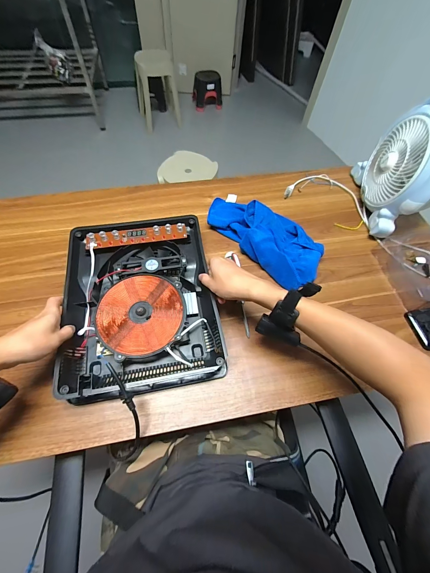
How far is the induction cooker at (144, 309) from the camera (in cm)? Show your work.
Edge pixels: (140, 221), (140, 394)
Real size ≈ 33.9 cm
Size in pixels = 394 - 221 = 173 px
Focal length ≈ 250 px
Distance from the camera = focal length × real size / size in pixels = 250 × 33.9 / 173 = 49.0 cm
